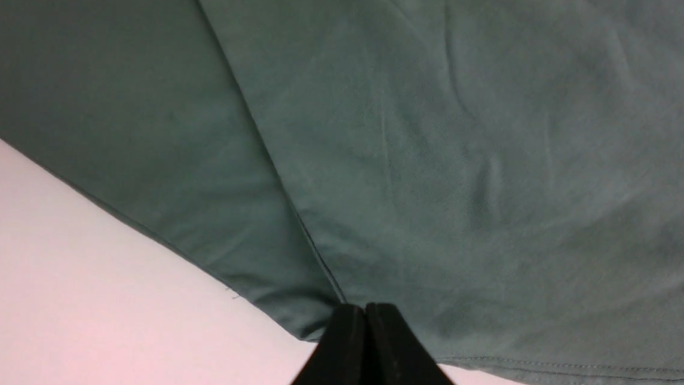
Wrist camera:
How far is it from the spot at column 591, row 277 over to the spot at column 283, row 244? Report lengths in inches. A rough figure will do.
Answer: They're about 5 in apart.
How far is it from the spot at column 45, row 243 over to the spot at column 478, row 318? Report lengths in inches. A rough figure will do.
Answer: They're about 8 in apart.
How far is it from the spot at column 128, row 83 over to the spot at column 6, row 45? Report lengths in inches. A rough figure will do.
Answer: They're about 3 in apart.
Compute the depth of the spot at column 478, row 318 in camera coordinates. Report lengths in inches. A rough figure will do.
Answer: The depth is 9 in.
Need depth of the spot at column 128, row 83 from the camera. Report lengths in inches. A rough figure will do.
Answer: 10 in from the camera.
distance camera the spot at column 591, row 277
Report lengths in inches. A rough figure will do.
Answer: 8 in.
